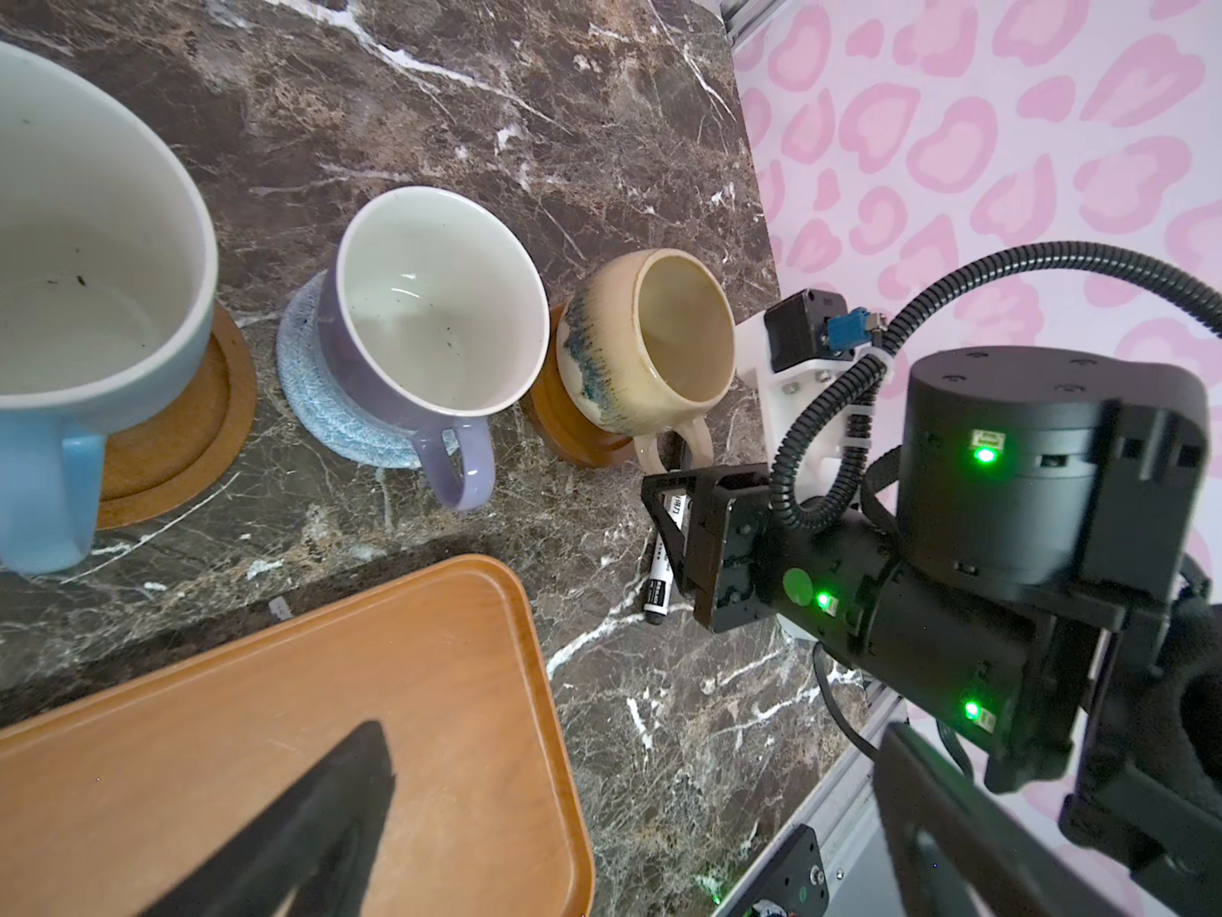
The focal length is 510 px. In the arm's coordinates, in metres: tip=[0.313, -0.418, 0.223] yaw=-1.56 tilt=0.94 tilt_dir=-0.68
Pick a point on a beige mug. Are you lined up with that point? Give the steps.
Beige mug: at (639, 341)
Spot straight below the gripper: (350, 639)
Error right in the image ≈ 0.098 m
Error up in the image ≈ 0.137 m
Image right, in the arm's axes = (cos(yaw), sin(yaw)) = (cos(-1.56), sin(-1.56)) = (0.011, -1.000)
Image up, in the arm's axes = (-sin(yaw), cos(yaw)) = (1.000, 0.011)
Move = error right × image right + error up × image up = 0.098 × (0.011, -1.000) + 0.137 × (1.000, 0.011) = (0.138, -0.096) m
Goal = tip + move = (0.313, -0.418) + (0.138, -0.096) = (0.451, -0.514) m
Length of the move = √(0.138² + (-0.096)²) = 0.168 m
Lined up (within 0.02 m)? 0.168 ≥ 0.02, so no
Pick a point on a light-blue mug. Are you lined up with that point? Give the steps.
Light-blue mug: at (63, 231)
Spot straight below the gripper: (350, 639)
Error right in the image ≈ -0.111 m
Error up in the image ≈ 0.140 m
Image right, in the arm's axes = (cos(yaw), sin(yaw)) = (cos(-1.56), sin(-1.56)) = (0.011, -1.000)
Image up, in the arm's axes = (-sin(yaw), cos(yaw)) = (1.000, 0.011)
Move = error right × image right + error up × image up = -0.111 × (0.011, -1.000) + 0.140 × (1.000, 0.011) = (0.139, 0.113) m
Goal = tip + move = (0.313, -0.418) + (0.139, 0.113) = (0.452, -0.305) m
Length of the move = √(0.139² + 0.113²) = 0.179 m
Lined up (within 0.02 m)? 0.179 ≥ 0.02, so no
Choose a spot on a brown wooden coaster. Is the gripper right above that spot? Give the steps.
Brown wooden coaster: at (170, 456)
Spot straight below the gripper: (350, 639)
Error right in the image ≈ -0.074 m
Error up in the image ≈ 0.074 m
Image right, in the arm's axes = (cos(yaw), sin(yaw)) = (cos(-1.56), sin(-1.56)) = (0.011, -1.000)
Image up, in the arm's axes = (-sin(yaw), cos(yaw)) = (1.000, 0.011)
Move = error right × image right + error up × image up = -0.074 × (0.011, -1.000) + 0.074 × (1.000, 0.011) = (0.073, 0.075) m
Goal = tip + move = (0.313, -0.418) + (0.073, 0.075) = (0.386, -0.343) m
Length of the move = √(0.073² + 0.075²) = 0.105 m
Lined up (within 0.02 m)? 0.105 ≥ 0.02, so no
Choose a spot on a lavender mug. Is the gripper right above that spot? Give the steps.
Lavender mug: at (430, 313)
Spot straight below the gripper: (350, 639)
Error right in the image ≈ 0.022 m
Error up in the image ≈ 0.160 m
Image right, in the arm's axes = (cos(yaw), sin(yaw)) = (cos(-1.56), sin(-1.56)) = (0.011, -1.000)
Image up, in the arm's axes = (-sin(yaw), cos(yaw)) = (1.000, 0.011)
Move = error right × image right + error up × image up = 0.022 × (0.011, -1.000) + 0.160 × (1.000, 0.011) = (0.160, -0.020) m
Goal = tip + move = (0.313, -0.418) + (0.160, -0.020) = (0.473, -0.438) m
Length of the move = √(0.160² + (-0.020)²) = 0.161 m
Lined up (within 0.02 m)? 0.161 ≥ 0.02, so no
